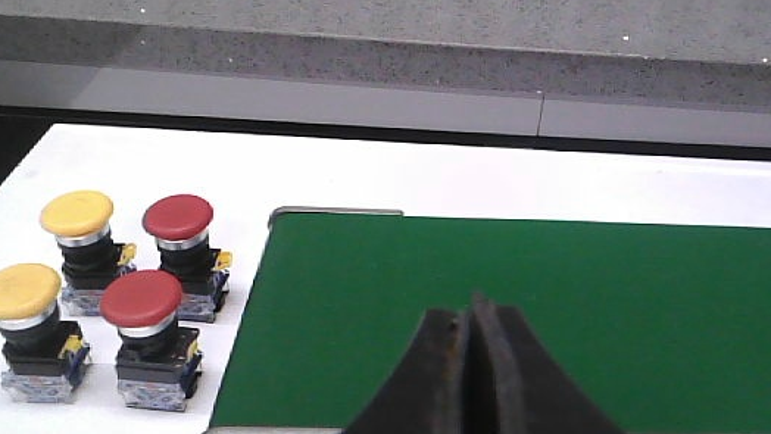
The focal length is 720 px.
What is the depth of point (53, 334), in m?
0.38
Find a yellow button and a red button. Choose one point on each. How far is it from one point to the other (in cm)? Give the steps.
Yellow button: pixel (25, 287), depth ≈ 36.3 cm
Red button: pixel (139, 299), depth ≈ 36.2 cm
Difference in the image plane ≈ 5.7 cm
Depth difference = 36.3 - 36.2 = 0.1 cm
Straight-line distance = √(difference in the image plane² + depth difference²) = √(5.7² + 0.1²) = 5.7 cm
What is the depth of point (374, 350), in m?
0.35
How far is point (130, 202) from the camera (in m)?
0.54
